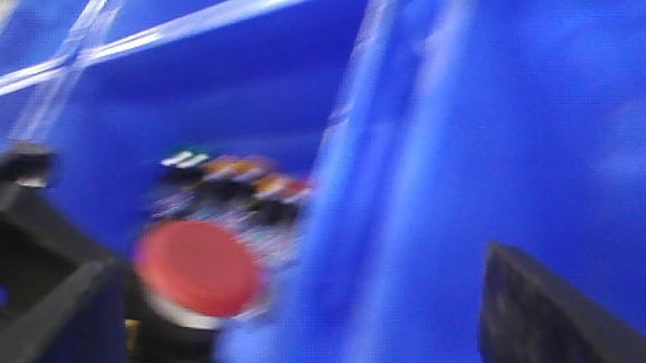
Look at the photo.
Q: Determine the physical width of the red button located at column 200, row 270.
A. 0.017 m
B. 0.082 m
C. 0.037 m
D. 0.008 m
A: C
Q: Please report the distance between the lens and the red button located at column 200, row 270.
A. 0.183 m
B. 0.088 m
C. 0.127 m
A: A
